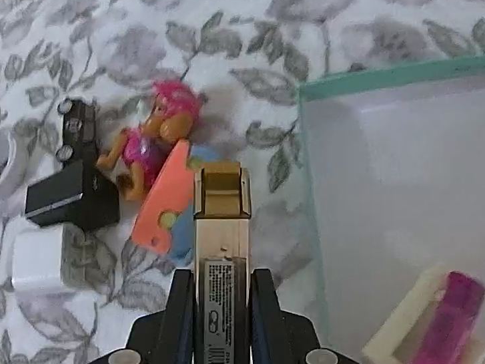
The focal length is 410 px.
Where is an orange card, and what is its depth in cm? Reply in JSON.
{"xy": [167, 204], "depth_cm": 23.1}
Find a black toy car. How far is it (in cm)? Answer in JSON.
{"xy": [78, 131], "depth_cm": 27.6}
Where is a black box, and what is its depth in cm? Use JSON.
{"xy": [70, 201], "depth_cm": 22.9}
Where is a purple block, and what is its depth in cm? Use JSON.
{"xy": [443, 328], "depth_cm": 14.0}
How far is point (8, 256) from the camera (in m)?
0.274
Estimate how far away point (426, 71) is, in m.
0.214
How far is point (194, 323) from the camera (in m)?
0.106
